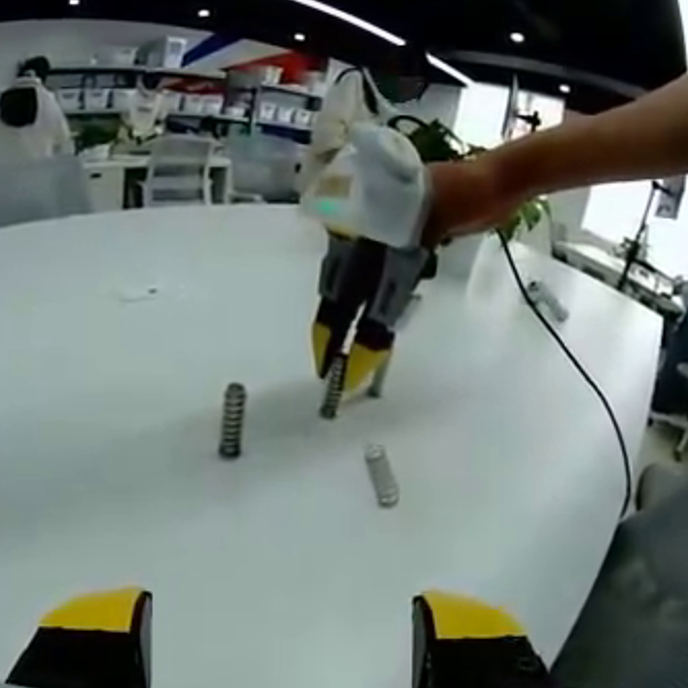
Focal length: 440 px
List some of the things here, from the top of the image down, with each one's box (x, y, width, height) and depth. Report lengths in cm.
- green potted plant: [391, 115, 159, 126], 78.3 cm
- green potted plant: [74, 122, 43, 37], 284.2 cm
- gray office chair: [225, 134, 80, 68], 281.8 cm
- gray office chair: [142, 136, 74, 70], 273.5 cm

